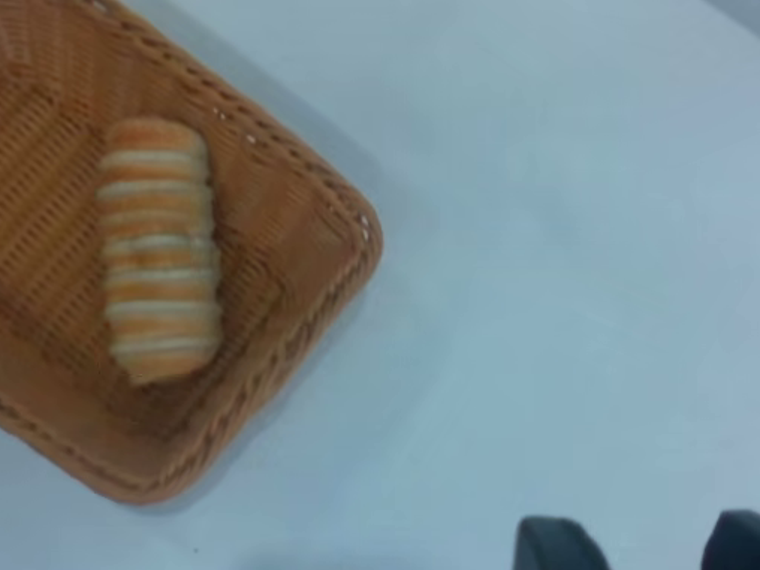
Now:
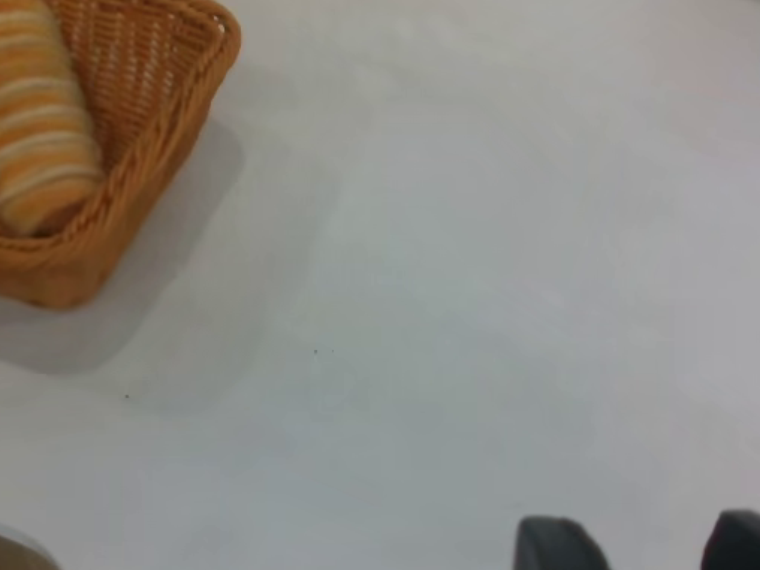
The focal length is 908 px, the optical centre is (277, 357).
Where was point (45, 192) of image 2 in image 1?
[159, 359]
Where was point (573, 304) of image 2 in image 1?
[645, 547]
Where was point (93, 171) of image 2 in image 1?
[209, 342]
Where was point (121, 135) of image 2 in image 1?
[248, 263]
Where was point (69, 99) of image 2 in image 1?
[200, 261]
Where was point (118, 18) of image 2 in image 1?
[266, 171]
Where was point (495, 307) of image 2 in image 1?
hidden
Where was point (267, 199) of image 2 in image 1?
[375, 358]
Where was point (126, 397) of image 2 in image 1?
[197, 554]
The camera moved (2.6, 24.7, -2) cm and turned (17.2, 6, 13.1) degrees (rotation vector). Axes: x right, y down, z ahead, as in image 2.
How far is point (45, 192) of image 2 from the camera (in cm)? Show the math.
Same point in image 1: (159, 359)
Lens distortion: small
With the camera's turn undone = (159, 359) rotated by (-17.2, -6, -13.1) degrees = (88, 682)
Disparity in y = 682 - 192 = 490 px
Pixels from centre = 682 - 357 = 325 px
Depth = (focal length · move down - pixels from centre · move ahead) / disparity = (908 · 24.7 - 325 · (-2)) / 490 = (22427.6 - (-650)) / 490 = 23077.6 / 490 = 47.1 cm
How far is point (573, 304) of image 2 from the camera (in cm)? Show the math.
Same point in image 1: (645, 547)
Lens distortion: small
With the camera's turn undone = (645, 547) rotated by (-17.2, -6, -13.1) degrees = (636, 755)
Disparity in y = 755 - 304 = 451 px
Pixels from centre = 755 - 357 = 398 px
Depth = (focal length · move down - pixels from centre · move ahead) / disparity = (908 · 24.7 - 398 · (-2)) / 451 = (22427.6 - (-796)) / 451 = 23223.6 / 451 = 51.5 cm
